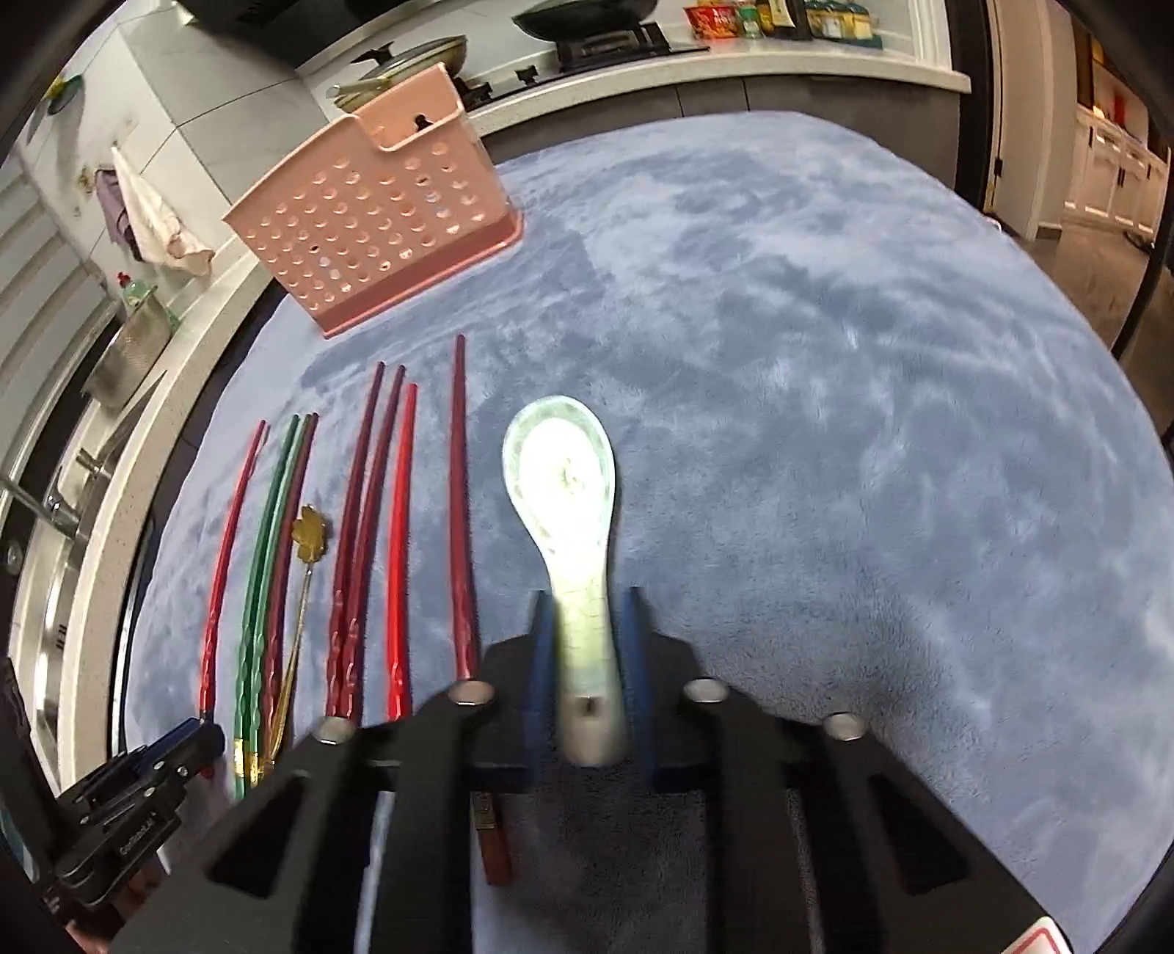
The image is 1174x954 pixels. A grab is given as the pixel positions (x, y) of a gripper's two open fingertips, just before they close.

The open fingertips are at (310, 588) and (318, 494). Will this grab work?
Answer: No

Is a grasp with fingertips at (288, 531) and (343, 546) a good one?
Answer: Yes

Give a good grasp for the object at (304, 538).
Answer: [[295, 575], [335, 495]]

